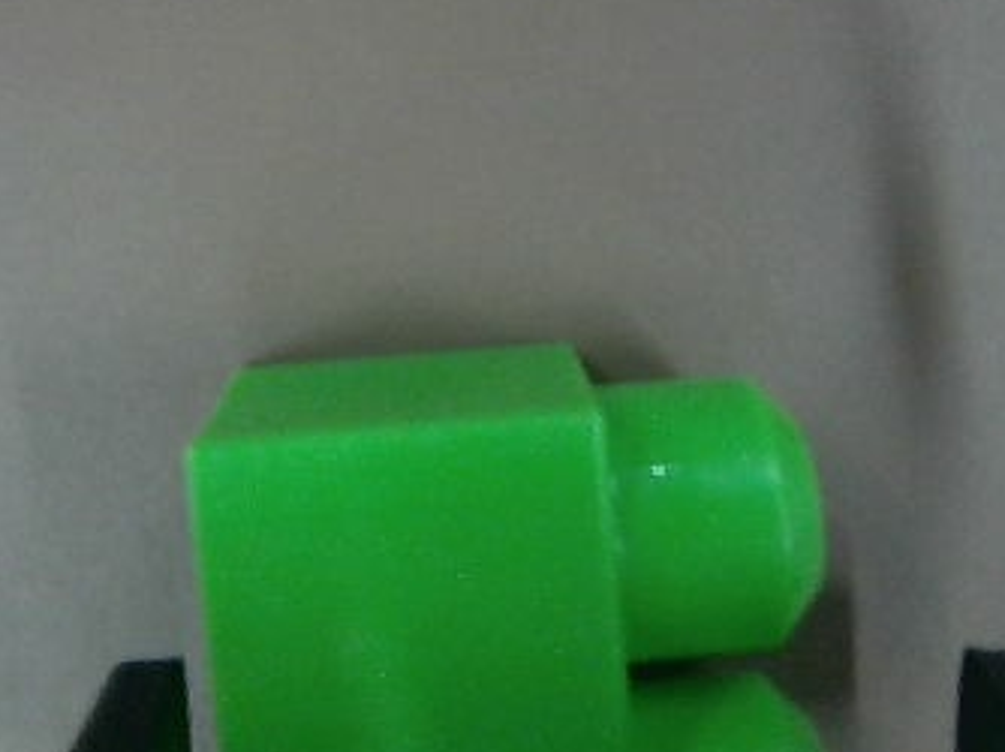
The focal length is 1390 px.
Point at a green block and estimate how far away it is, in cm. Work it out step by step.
Location: (446, 542)
Opposite edges: (212, 650), (789, 626)
Apparent size = sqrt((789 - 212)^2 + (650 - 626)^2) = 577 px
Real size ≈ 5.6 cm
Depth = focal length * real size / apparent size = 1390 * 5.6 / 577 = 13.5 cm
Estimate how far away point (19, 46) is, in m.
0.15
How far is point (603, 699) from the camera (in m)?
0.13
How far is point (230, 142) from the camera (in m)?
0.15
